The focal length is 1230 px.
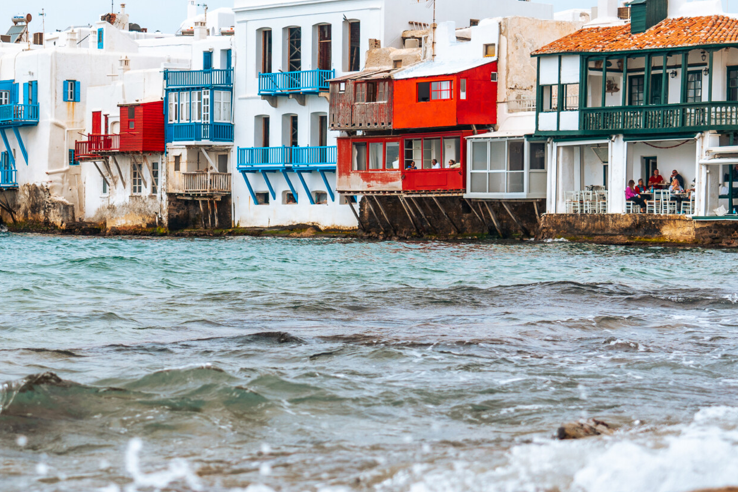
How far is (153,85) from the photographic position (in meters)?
57.1

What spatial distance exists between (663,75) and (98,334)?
1245 inches

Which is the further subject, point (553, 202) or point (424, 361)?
point (553, 202)

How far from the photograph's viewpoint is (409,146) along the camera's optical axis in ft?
159

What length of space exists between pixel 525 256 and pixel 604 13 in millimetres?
20341

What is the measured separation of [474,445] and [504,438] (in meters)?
0.41

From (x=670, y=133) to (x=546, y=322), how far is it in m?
26.7

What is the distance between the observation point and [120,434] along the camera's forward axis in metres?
8.86

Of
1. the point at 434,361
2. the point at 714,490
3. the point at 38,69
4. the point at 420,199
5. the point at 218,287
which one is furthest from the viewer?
the point at 38,69

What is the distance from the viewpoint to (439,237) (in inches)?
1873

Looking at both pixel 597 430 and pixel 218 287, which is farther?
pixel 218 287

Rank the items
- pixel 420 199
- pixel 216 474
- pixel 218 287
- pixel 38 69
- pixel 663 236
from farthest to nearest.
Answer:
pixel 38 69
pixel 420 199
pixel 663 236
pixel 218 287
pixel 216 474

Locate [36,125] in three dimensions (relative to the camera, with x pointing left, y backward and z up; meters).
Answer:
(16.59, -60.53, 6.03)

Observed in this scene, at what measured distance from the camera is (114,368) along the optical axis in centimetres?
1205

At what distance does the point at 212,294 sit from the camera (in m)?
21.9

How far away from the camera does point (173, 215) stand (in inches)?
2183

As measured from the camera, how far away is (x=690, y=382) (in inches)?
447

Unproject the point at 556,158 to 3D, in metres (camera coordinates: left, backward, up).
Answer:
(-6.79, -45.00, 3.16)

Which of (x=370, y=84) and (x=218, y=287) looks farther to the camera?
(x=370, y=84)

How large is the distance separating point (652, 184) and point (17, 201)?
33.9 m

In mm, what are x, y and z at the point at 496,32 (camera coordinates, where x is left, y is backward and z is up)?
(-5011, -48809, 8440)

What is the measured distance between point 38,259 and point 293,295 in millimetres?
15323

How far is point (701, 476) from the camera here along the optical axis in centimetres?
639
